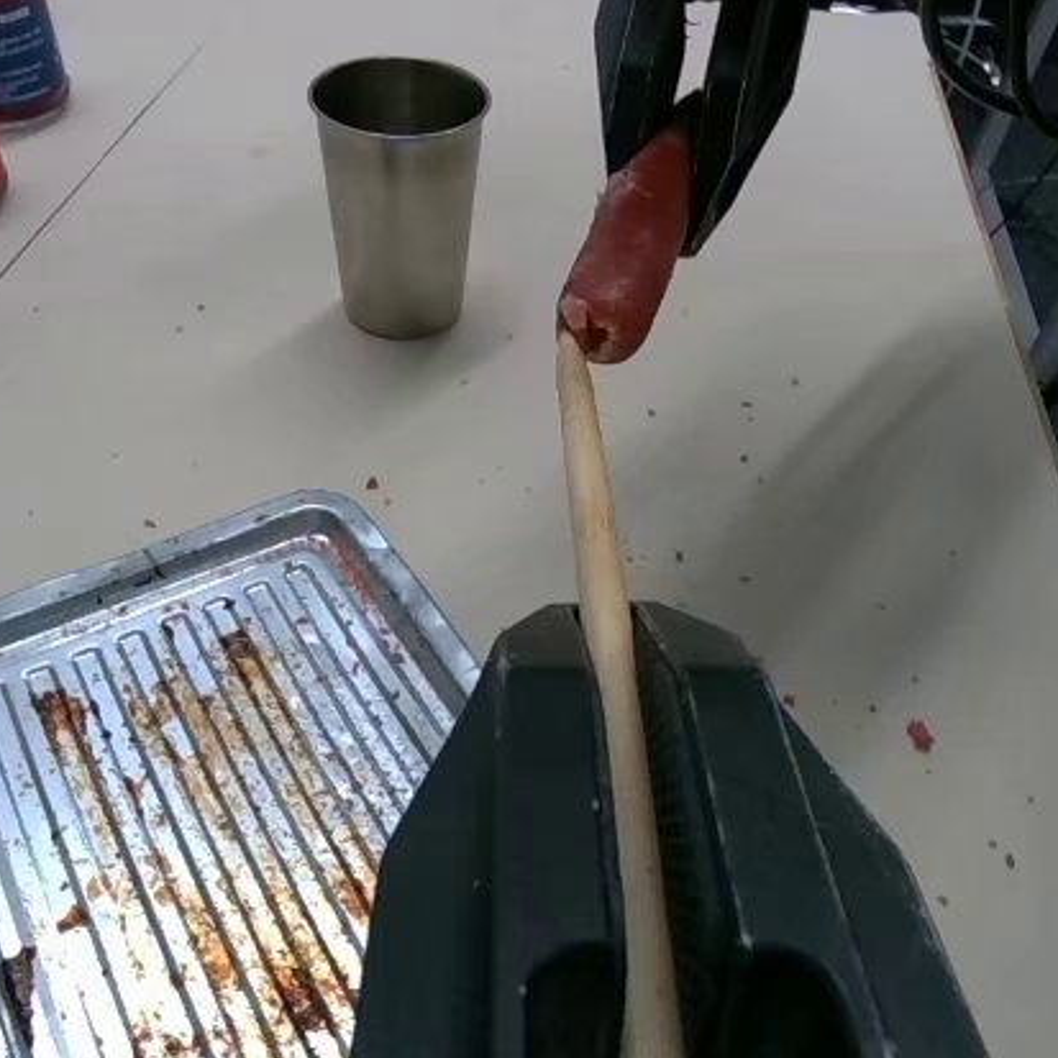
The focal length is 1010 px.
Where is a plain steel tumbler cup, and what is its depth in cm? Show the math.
Location: (434, 144)
Edges: (399, 60), (399, 336)
Apparent span = 336 - 60 = 276 px
True span ≈ 9.7 cm
Distance from the camera = focal length * true span / apparent span = 1010 * 9.7 / 276 = 35.5 cm
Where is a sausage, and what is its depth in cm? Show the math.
Location: (616, 288)
Edges: (593, 226), (674, 259)
Apparent span = sqrt((674 - 593)^2 + (259 - 226)^2) = 87 px
True span ≈ 1.3 cm
Distance from the camera = focal length * true span / apparent span = 1010 * 1.3 / 87 = 15.1 cm
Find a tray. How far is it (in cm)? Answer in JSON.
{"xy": [160, 754], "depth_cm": 25.1}
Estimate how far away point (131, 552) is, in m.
0.28
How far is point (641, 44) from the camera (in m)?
0.17
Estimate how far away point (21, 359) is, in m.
0.36
